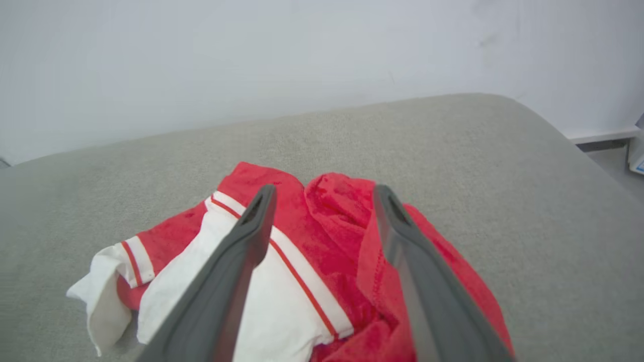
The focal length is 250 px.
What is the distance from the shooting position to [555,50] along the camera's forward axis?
0.516 m

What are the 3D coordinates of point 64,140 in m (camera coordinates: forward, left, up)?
(0.655, 0.718, 0.109)

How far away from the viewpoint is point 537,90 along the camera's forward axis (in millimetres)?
581

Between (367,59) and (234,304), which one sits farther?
(367,59)

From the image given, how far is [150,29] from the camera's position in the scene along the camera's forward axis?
47.9cm

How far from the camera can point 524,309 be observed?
176 millimetres

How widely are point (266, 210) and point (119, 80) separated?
0.677m

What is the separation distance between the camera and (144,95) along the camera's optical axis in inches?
22.56

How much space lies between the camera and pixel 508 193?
250 mm

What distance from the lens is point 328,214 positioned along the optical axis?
0.218 meters

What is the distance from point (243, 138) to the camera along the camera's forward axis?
39.4cm

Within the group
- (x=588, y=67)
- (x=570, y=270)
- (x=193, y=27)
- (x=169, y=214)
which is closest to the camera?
(x=570, y=270)

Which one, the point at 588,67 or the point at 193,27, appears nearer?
the point at 193,27

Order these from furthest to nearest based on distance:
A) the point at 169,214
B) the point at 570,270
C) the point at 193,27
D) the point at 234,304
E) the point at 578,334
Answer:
the point at 193,27, the point at 169,214, the point at 570,270, the point at 578,334, the point at 234,304

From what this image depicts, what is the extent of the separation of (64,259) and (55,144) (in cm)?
64.4

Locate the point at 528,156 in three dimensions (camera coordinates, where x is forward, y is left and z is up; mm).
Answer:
(287, -249, 27)

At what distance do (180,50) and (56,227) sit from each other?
395 mm

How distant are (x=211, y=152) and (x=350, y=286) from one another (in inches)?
11.73

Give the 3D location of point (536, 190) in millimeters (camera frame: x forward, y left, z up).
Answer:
(250, -226, -13)

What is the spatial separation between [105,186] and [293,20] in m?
0.433

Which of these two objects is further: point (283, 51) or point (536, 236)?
point (283, 51)

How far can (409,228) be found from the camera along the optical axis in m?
0.083

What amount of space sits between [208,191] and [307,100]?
1.204 ft
